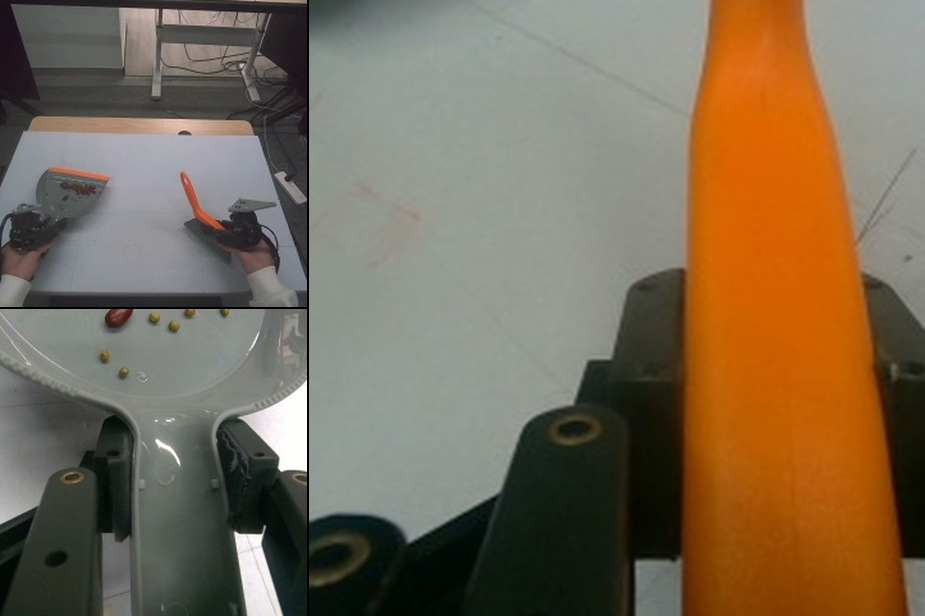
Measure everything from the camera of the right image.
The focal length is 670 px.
Depth ordering question: the spot at <328, 281> in front of the handle seen at <767, 226> relative to the camera? Yes or no?
Answer: no
the depth at the spot at <310, 41> in centimetres? No need to be exact.
Answer: 34 centimeters
Is the spot at <767, 346> nearer the camera than the spot at <514, 111> is? Yes or no?
Answer: yes
The spot at <487, 65> closer than 20 centimeters to the lens? Yes or no?
Answer: no
How far off is the spot at <819, 65> from whoever took this picture in centimetres? No need to be exact.
Answer: 21 centimeters
Has the spot at <886, 196> got more than 31 centimeters of space between it and the camera? Yes or no?
Answer: no
